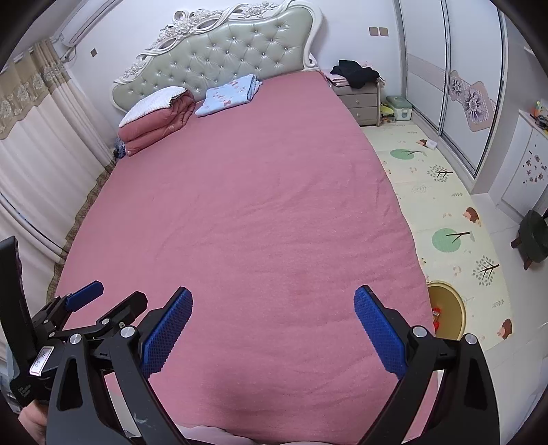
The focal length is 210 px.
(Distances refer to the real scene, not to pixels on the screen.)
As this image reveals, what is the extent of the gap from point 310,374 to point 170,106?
5.572ft

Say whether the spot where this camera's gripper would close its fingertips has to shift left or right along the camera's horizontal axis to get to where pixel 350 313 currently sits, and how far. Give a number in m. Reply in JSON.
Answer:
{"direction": "right", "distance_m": 0.168}

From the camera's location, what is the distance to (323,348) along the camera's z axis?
38.3 centimetres

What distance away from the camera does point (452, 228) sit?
902 mm

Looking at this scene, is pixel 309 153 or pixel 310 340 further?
pixel 309 153

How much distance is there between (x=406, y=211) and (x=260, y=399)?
46.44 inches

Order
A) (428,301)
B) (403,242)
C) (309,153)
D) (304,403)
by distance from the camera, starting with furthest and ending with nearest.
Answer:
(309,153), (403,242), (428,301), (304,403)

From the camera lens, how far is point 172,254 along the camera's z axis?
0.655m

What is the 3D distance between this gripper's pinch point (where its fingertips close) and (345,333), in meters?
0.351

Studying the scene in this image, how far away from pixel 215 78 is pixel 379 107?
4.732 ft

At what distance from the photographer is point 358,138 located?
0.736 m

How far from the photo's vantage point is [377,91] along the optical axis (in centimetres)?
128.7

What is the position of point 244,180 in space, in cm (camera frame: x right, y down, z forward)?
(-10.5, -18.1, 75.4)

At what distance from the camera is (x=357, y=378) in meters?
0.321

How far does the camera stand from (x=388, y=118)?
1552 millimetres

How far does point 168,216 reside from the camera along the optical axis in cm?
77.7

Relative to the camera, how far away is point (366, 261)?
46.8 centimetres

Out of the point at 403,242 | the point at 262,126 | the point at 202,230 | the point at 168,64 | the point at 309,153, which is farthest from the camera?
the point at 168,64

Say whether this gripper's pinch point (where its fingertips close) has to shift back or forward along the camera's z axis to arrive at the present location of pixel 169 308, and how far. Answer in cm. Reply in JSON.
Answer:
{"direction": "back", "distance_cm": 3.7}

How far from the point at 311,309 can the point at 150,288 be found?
0.520 metres

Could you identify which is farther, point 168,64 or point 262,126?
point 168,64

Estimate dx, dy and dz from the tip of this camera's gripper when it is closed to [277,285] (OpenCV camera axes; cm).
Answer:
(1.2, 9.7, 36.8)

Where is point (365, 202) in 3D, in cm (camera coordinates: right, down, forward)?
(26.8, -7.8, 56.0)

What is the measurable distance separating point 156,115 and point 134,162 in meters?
0.411

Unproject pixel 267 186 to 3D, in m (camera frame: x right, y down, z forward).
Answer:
(-0.018, -0.148, 0.702)

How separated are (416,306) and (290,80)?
164.7cm

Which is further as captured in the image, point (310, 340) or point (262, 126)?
point (262, 126)
